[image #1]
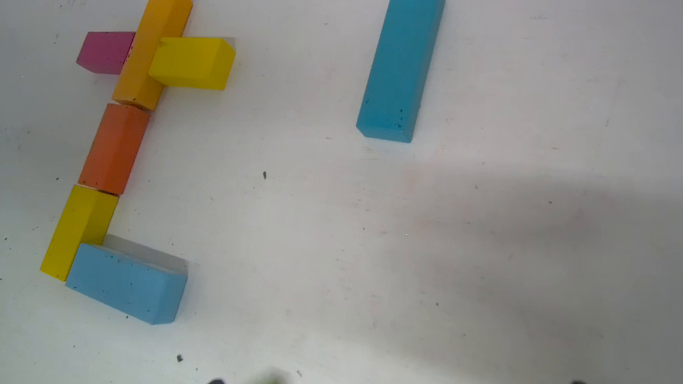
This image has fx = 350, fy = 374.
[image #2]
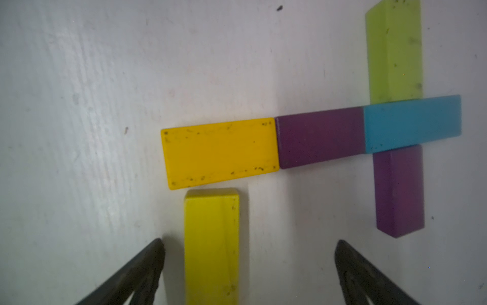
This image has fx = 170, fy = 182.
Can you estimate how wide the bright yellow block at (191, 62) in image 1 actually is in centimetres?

3.3 centimeters

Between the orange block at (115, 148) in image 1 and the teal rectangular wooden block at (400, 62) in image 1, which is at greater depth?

the orange block

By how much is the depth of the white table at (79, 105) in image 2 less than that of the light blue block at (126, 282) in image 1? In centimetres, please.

13.2 centimeters

